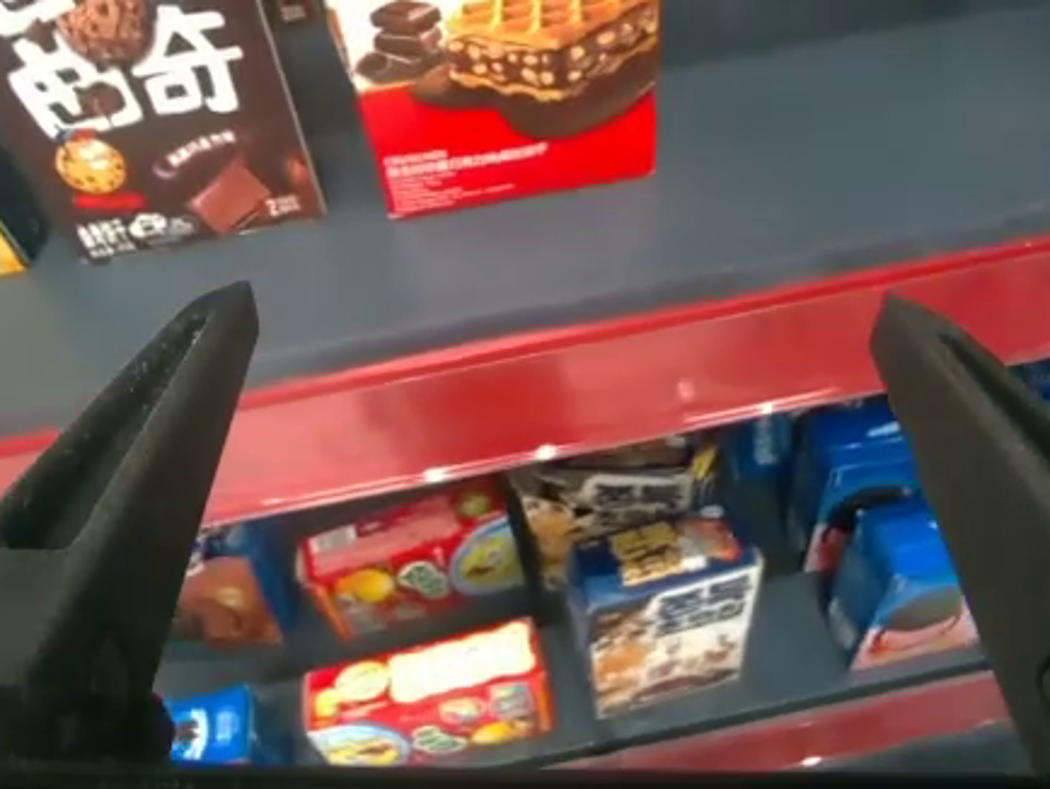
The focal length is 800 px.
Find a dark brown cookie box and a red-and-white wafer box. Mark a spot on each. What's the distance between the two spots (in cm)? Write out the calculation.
Dark brown cookie box: pixel (114, 64), depth ≈ 23.9 cm
Red-and-white wafer box: pixel (511, 39), depth ≈ 24.4 cm
Gap in the image plane ≈ 12.0 cm
Depth gap = 24.4 − 23.9 = 0.5 cm
Total distance = √(gap in the image plane² + depth gap²) = √(12.0² + 0.5²) = 12.0 cm
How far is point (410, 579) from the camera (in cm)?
57.4
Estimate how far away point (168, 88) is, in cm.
24.7
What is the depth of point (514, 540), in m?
0.61
